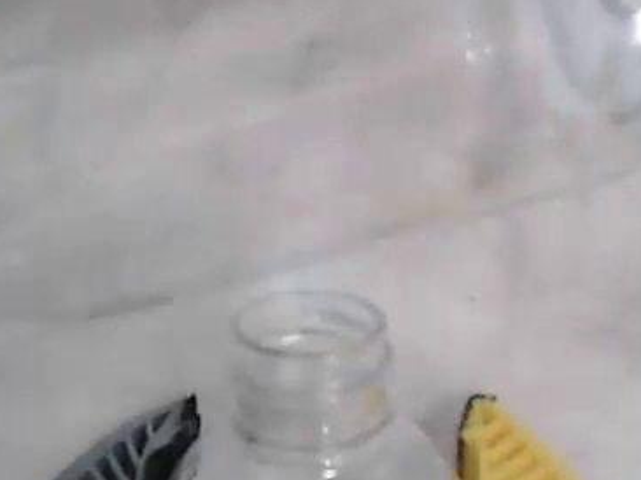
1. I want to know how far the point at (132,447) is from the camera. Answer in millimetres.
The depth is 112 millimetres.
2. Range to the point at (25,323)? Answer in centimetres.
About 12.8 centimetres from the camera.
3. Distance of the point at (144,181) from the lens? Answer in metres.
The camera is 0.124 metres from the point at (144,181).
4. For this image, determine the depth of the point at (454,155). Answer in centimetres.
It's 12.5 centimetres away.
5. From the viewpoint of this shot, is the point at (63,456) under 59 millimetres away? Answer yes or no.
no
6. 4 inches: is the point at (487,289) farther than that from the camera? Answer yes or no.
yes
